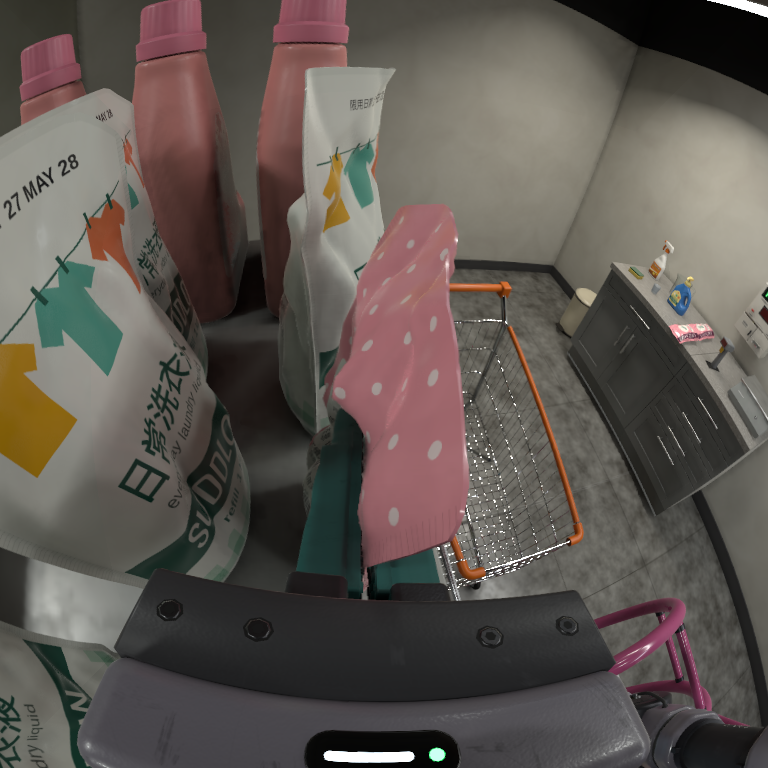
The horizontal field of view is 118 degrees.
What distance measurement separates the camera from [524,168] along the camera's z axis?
2465 millimetres

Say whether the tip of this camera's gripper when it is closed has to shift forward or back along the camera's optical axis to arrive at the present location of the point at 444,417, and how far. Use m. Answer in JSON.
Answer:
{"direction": "back", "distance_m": 0.103}

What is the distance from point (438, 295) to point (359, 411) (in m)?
0.04

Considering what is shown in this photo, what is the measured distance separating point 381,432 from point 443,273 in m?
0.04

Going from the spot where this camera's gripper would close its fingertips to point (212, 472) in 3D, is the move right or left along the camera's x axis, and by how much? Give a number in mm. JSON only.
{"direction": "left", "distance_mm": 82}

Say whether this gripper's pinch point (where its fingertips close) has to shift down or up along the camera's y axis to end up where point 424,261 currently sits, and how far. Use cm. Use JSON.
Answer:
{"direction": "up", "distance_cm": 5.7}

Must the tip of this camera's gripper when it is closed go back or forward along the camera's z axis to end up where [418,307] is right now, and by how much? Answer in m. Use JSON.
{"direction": "back", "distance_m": 0.077}

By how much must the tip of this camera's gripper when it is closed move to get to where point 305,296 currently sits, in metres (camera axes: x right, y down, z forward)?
(-0.033, -0.065, 0.024)

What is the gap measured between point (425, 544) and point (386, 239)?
123 mm

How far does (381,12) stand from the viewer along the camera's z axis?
1.42m

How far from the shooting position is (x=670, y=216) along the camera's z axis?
75.41 inches

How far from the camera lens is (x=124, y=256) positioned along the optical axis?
13.0 centimetres

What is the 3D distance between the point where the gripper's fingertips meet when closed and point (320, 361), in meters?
0.08

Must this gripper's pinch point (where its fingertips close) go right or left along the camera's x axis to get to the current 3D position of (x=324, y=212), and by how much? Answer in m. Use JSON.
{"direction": "left", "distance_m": 0.018}

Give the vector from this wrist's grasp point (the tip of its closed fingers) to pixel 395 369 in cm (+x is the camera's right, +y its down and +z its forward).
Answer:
(1.2, -2.2, -6.8)

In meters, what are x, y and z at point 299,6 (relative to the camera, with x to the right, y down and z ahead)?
(-0.065, -0.293, 0.178)

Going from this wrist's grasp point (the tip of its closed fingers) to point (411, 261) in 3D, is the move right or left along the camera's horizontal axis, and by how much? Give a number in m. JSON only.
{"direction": "right", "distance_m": 0.018}

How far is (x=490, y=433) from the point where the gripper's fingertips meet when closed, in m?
2.06

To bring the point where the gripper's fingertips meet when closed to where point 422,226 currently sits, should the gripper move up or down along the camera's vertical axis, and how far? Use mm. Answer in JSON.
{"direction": "up", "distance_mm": 74}

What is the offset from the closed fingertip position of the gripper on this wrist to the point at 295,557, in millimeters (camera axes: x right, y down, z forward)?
(-58, 111, 87)
